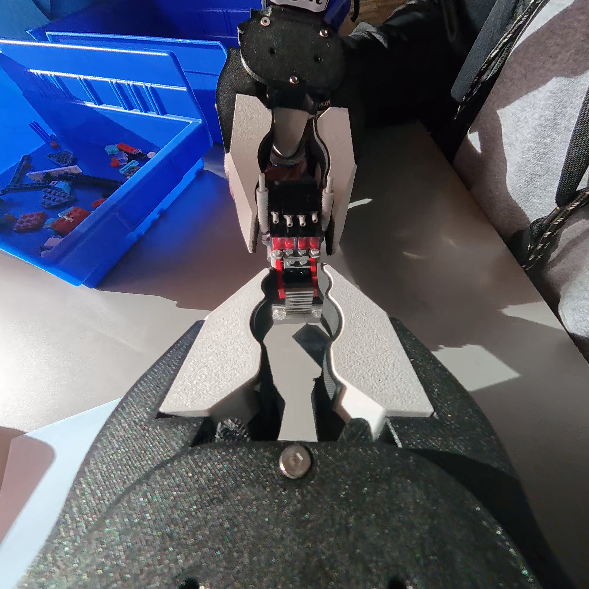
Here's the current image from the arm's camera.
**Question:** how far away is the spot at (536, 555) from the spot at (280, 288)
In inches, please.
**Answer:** 4.7 inches

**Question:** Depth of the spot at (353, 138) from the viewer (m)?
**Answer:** 0.172 meters

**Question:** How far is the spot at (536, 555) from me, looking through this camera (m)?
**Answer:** 0.042 meters

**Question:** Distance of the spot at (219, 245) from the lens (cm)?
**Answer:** 23.9 centimeters

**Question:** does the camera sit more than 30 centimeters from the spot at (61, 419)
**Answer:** no

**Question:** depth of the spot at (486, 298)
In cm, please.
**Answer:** 19.0 centimeters

